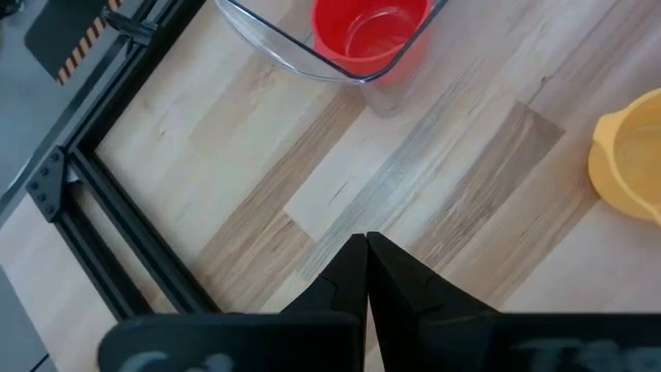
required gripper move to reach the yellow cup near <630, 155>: right by 18.8cm; up by 0.1cm; forward by 12.0cm
